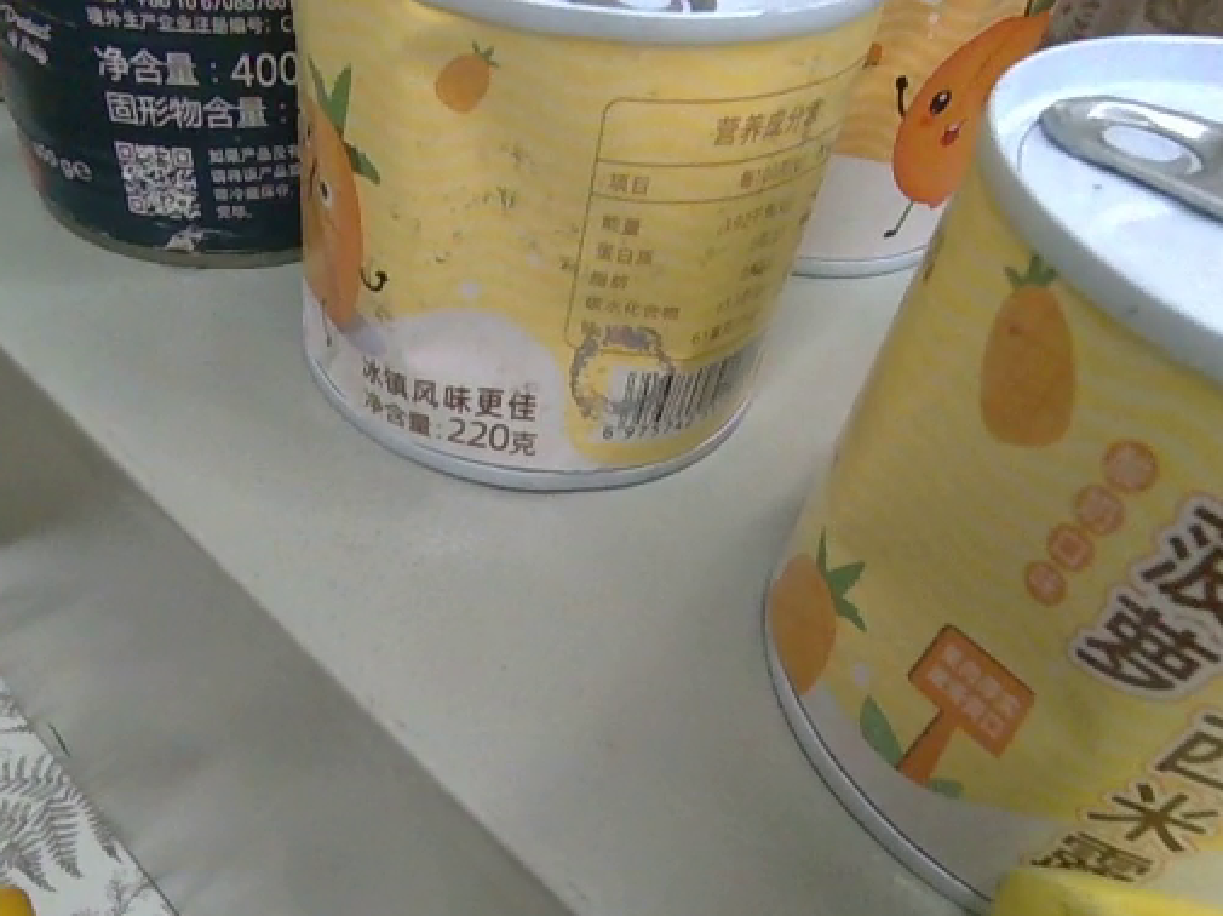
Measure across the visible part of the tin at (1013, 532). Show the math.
True size: about 7.4 cm
Endpoints: (1013, 71), (1013, 866)
Apparent size = 866 - 71 = 795 px
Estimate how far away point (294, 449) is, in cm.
13.5
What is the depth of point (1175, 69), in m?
0.09
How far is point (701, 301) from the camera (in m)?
0.12
